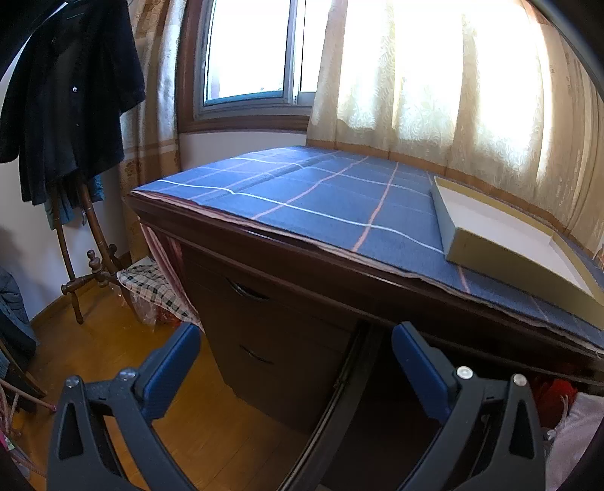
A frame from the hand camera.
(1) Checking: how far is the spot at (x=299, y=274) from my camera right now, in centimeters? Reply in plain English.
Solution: The depth of the spot at (x=299, y=274) is 18.7 centimeters.
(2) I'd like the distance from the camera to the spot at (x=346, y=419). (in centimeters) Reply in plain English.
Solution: The estimated depth of the spot at (x=346, y=419) from the camera is 12.7 centimeters.
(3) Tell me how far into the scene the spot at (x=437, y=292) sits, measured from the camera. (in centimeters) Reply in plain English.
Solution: From the viewpoint of this photo, the spot at (x=437, y=292) is 13.6 centimeters away.
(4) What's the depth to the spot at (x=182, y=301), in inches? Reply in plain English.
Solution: The spot at (x=182, y=301) has a depth from the camera of 18.9 inches.
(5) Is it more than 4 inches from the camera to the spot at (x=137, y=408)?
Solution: no
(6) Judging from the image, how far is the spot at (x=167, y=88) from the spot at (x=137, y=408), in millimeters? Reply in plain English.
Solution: Between the spot at (x=167, y=88) and the spot at (x=137, y=408), the distance is 1293 millimeters.
